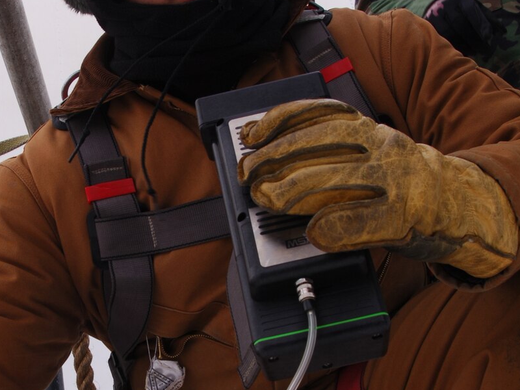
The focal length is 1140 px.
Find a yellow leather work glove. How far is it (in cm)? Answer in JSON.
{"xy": [377, 188], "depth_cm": 91.1}
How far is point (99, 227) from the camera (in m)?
1.19
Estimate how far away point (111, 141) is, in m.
1.24
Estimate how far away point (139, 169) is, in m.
1.22
